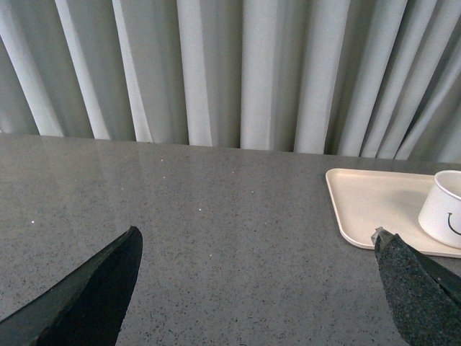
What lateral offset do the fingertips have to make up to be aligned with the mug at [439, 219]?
right by 29.4 cm

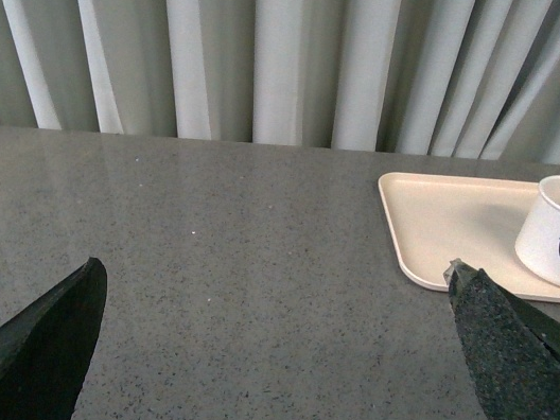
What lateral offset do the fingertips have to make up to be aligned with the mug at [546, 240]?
right by 29.4 cm

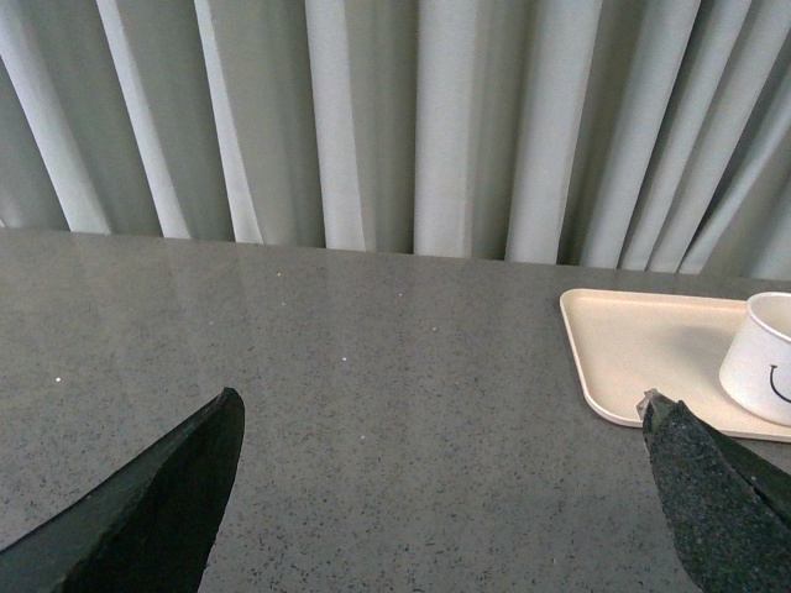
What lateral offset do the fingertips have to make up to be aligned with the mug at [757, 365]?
right by 29.2 cm

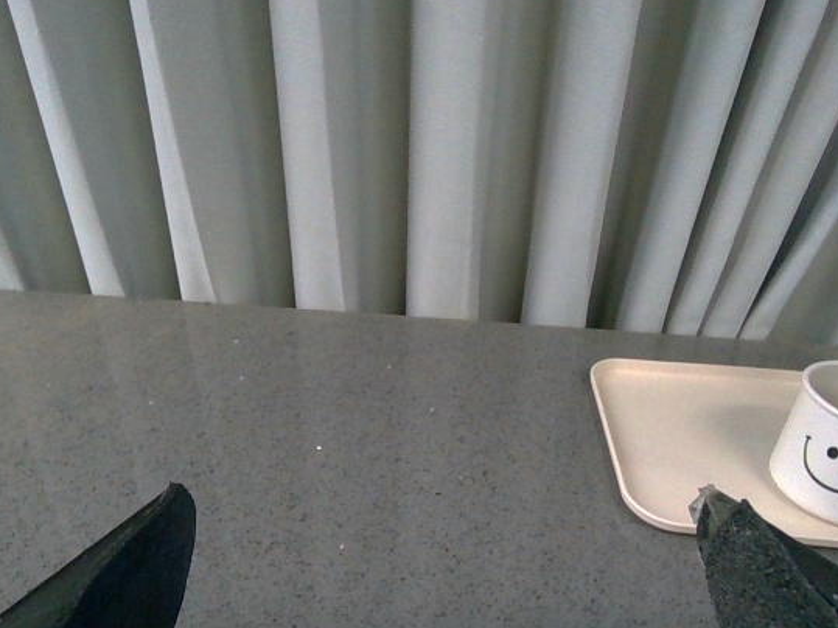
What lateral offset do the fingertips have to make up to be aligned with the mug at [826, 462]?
right by 29.0 cm

